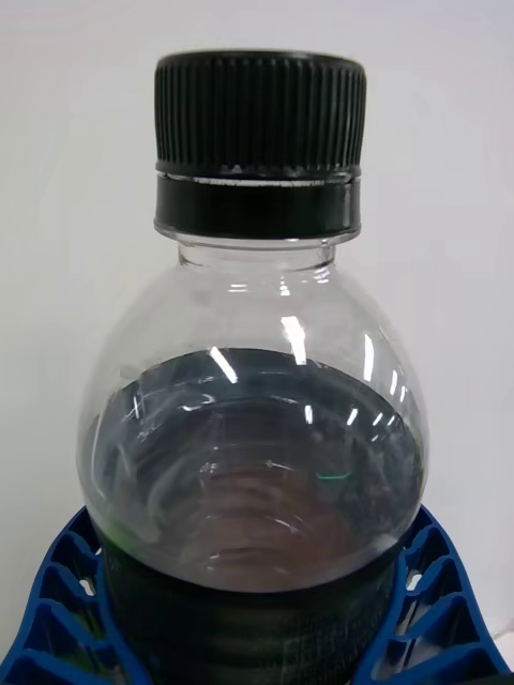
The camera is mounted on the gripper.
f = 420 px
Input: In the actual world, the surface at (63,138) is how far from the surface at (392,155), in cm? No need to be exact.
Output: 24 centimetres.
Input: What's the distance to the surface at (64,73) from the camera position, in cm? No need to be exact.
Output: 24 centimetres.
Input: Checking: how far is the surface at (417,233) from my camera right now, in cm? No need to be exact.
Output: 35 centimetres.
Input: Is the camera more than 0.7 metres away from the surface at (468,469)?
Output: No.
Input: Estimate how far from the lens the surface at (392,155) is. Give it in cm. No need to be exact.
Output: 33 centimetres.
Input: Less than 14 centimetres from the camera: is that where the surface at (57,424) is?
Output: No.
